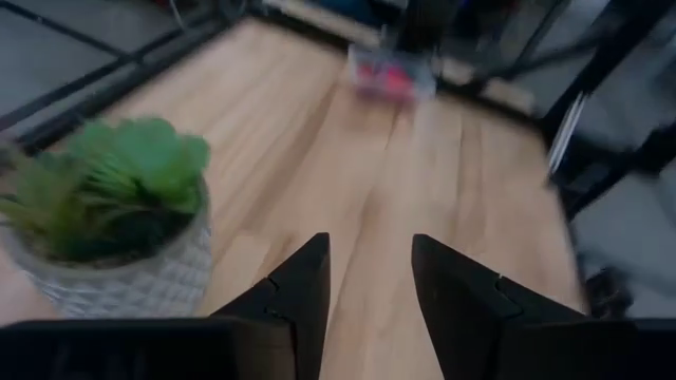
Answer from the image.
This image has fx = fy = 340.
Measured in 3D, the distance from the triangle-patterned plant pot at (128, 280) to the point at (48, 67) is 209 cm.
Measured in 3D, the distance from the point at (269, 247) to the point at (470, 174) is 39 cm.
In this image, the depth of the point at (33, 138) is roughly 39 cm.
